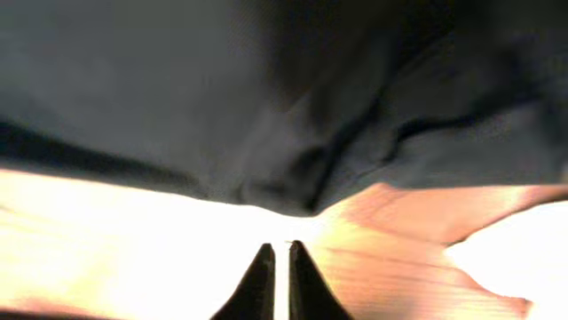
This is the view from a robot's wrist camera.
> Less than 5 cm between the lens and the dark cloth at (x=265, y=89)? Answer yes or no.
No
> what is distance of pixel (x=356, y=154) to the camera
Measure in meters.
0.113 m
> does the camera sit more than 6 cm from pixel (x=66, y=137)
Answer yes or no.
Yes
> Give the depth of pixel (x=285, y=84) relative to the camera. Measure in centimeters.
10.5 cm
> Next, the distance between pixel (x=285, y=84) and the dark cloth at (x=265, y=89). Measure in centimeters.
0.7 cm
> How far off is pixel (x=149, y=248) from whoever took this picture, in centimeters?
17.9 cm
